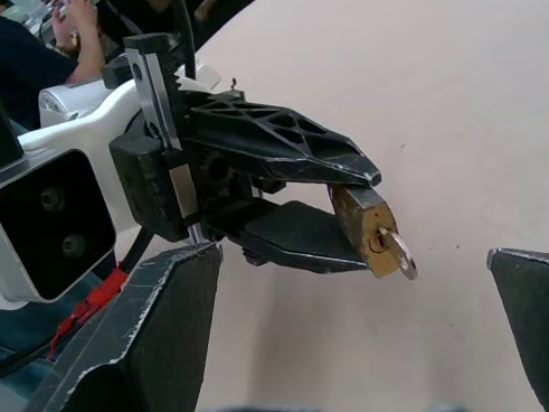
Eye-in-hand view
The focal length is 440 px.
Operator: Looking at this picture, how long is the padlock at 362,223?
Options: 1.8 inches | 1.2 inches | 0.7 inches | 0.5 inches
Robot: 1.2 inches
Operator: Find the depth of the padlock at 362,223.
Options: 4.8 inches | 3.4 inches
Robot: 4.8 inches
